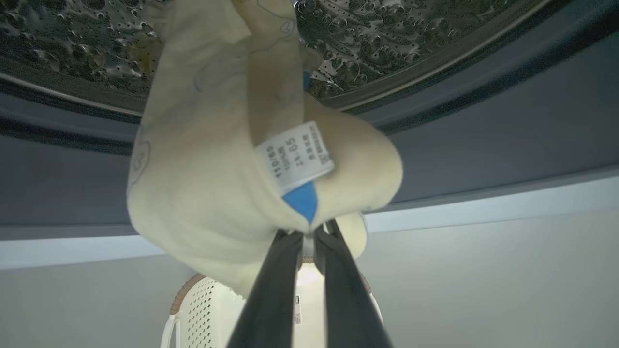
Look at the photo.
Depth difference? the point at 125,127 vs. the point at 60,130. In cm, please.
3.2cm
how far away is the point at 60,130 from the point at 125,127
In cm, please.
4.0cm
